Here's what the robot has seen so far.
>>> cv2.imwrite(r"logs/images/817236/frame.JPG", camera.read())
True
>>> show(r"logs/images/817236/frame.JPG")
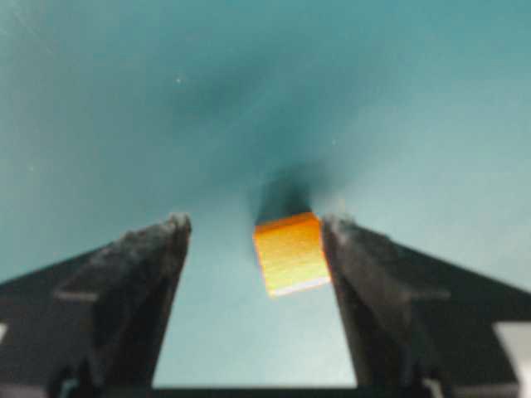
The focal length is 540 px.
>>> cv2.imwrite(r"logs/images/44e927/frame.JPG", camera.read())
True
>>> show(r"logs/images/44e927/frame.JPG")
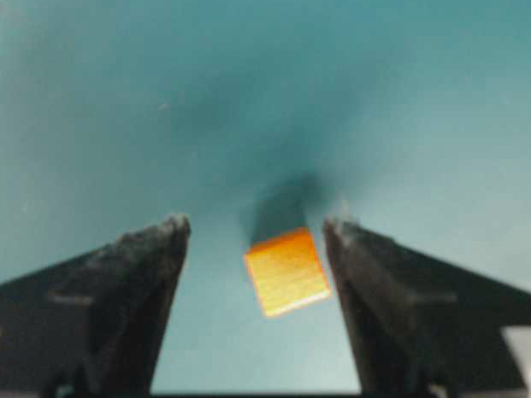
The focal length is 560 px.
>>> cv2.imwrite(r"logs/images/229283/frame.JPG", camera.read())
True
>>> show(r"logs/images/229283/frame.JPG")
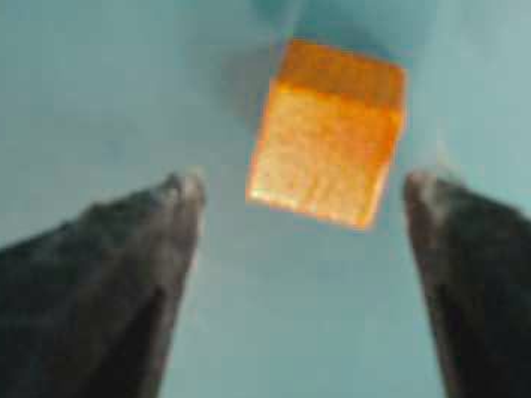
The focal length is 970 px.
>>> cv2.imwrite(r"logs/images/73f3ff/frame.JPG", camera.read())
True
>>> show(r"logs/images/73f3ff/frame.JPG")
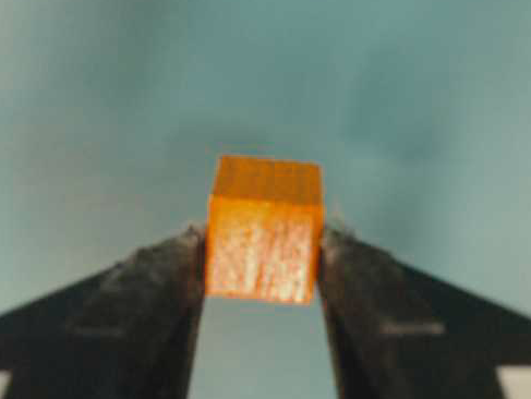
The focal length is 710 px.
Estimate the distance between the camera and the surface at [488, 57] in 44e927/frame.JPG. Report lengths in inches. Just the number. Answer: 8.7
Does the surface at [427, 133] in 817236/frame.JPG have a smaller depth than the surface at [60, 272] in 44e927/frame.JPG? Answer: no
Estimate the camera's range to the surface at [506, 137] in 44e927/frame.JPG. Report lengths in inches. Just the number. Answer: 8.7
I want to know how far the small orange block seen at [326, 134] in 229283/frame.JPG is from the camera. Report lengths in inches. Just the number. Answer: 7.1
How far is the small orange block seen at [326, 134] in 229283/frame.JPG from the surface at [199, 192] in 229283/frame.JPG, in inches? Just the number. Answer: 1.3
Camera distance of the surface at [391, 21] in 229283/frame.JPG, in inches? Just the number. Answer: 7.5
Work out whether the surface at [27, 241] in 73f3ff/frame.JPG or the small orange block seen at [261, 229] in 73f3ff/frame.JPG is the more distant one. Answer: surface at [27, 241] in 73f3ff/frame.JPG
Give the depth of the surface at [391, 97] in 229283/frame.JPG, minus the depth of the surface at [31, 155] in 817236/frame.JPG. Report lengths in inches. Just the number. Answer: -1.7
